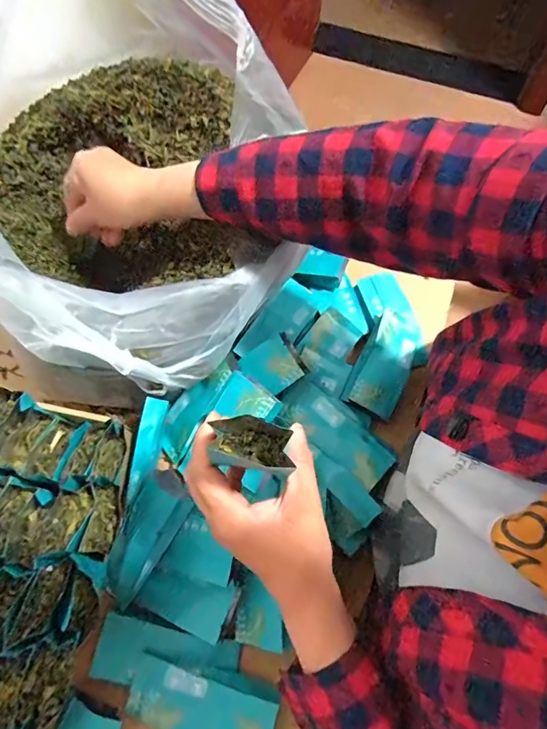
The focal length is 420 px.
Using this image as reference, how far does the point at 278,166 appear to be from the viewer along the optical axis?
1.051 feet

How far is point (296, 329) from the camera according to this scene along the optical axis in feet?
1.67

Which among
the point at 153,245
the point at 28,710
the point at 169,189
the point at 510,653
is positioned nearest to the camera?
the point at 510,653

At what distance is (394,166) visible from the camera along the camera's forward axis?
287mm

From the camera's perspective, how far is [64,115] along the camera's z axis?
44.4 centimetres

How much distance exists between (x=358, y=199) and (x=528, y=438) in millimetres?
197

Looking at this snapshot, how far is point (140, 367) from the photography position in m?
0.41

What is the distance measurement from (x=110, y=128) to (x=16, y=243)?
16.4 cm

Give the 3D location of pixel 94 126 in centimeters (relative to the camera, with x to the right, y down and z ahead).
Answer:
(-19.2, -25.4, 44.5)

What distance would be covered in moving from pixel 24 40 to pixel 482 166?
66.8 centimetres

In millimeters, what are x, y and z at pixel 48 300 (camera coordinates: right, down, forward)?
(-213, -60, 394)

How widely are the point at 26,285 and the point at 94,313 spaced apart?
0.205 ft

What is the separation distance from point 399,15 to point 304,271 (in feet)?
4.68

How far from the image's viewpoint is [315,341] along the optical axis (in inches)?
19.55

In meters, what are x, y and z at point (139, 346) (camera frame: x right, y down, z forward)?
(-0.133, -0.018, 0.412)

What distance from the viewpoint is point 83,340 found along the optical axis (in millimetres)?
388

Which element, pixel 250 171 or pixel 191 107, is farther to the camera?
pixel 191 107

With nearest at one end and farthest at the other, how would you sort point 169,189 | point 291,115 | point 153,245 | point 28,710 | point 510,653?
1. point 510,653
2. point 28,710
3. point 169,189
4. point 291,115
5. point 153,245

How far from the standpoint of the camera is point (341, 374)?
496mm

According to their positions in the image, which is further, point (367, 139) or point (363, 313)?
point (363, 313)

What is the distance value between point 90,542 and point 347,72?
5.704 ft

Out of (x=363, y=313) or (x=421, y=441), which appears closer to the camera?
(x=421, y=441)

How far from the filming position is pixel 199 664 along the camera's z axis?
15.20 inches
